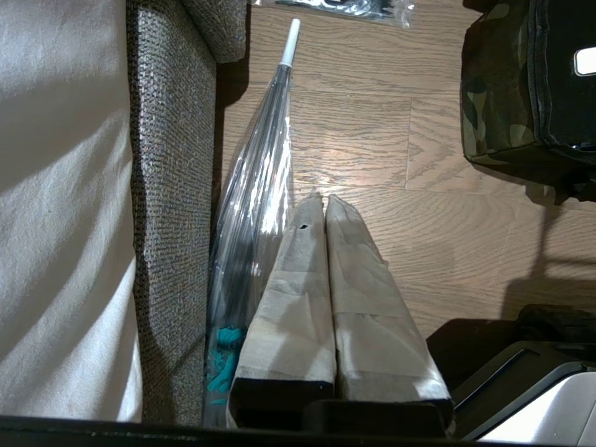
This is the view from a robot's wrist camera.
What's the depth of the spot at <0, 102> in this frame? 136 millimeters
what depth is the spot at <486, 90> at 509 millimeters
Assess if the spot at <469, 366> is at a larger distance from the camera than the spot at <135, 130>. Yes
